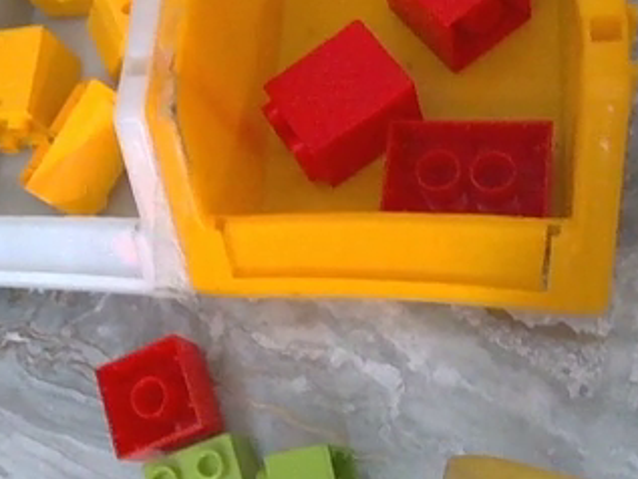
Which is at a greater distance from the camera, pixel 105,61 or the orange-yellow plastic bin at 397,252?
pixel 105,61

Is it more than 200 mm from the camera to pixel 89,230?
yes

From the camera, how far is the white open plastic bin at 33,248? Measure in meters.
0.260

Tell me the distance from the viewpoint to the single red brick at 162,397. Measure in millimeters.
258

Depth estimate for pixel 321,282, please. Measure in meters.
0.237

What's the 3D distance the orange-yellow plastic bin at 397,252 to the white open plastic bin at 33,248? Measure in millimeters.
123

